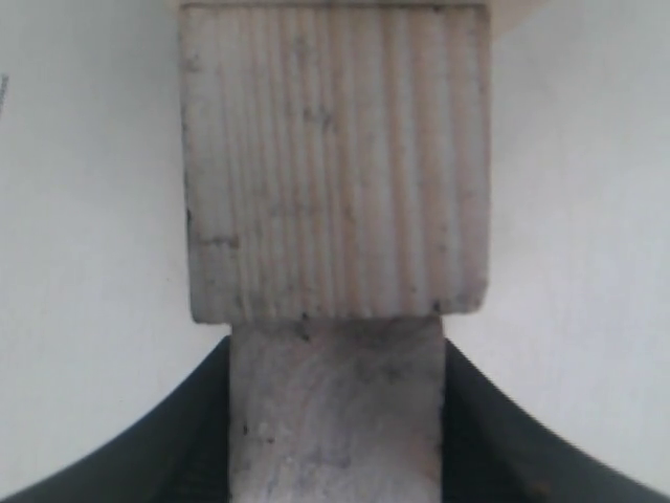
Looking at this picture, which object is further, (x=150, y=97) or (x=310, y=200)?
(x=150, y=97)

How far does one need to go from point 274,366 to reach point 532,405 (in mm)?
94

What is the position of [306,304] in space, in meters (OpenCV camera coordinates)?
(-0.004, 0.011, 0.079)

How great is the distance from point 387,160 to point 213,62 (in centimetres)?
2.9

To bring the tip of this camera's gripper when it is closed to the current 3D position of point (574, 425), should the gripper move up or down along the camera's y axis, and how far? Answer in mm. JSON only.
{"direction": "down", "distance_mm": 24}

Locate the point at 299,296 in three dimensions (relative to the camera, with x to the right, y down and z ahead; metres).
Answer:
(-0.005, 0.010, 0.079)

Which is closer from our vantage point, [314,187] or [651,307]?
[314,187]

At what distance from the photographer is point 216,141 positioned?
7.7 cm

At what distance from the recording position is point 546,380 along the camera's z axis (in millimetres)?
146

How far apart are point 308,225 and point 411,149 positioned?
0.064 ft

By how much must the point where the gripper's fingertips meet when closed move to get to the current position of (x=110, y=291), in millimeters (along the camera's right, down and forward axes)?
(-57, -16, 14)

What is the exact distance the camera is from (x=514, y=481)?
6.0 cm

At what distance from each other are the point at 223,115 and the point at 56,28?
7.8 cm

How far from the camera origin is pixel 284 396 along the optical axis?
0.085m

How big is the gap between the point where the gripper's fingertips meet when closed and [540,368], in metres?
0.064

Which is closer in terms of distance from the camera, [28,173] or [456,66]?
[456,66]

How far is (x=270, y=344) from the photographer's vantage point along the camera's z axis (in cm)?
8.5

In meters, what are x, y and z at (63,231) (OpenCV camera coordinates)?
(-0.068, 0.000, 0.132)

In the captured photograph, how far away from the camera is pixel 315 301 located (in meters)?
0.079

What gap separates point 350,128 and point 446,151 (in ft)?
0.050

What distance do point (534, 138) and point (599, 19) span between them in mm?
34

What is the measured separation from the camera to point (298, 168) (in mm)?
77

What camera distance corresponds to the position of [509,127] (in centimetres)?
13.7

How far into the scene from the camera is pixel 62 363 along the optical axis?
0.444 feet

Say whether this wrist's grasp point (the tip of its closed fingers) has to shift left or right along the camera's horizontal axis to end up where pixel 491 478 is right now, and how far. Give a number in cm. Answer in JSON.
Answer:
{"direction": "right", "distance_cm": 2.1}
